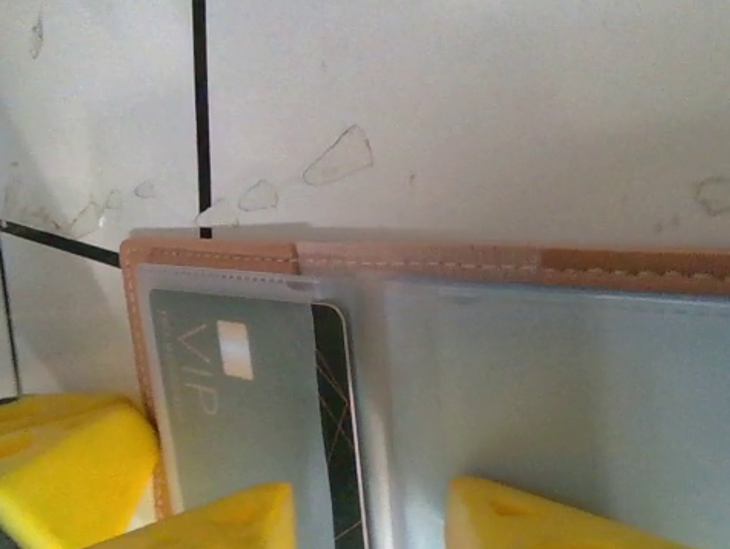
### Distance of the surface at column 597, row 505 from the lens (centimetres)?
8.1 centimetres

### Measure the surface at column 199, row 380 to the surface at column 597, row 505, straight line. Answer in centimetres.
7.9 centimetres

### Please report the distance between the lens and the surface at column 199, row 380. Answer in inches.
4.9 inches

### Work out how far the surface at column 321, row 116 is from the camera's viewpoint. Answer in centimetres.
10.2 centimetres

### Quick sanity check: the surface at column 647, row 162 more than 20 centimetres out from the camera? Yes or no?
no

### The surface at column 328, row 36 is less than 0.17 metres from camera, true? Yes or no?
yes

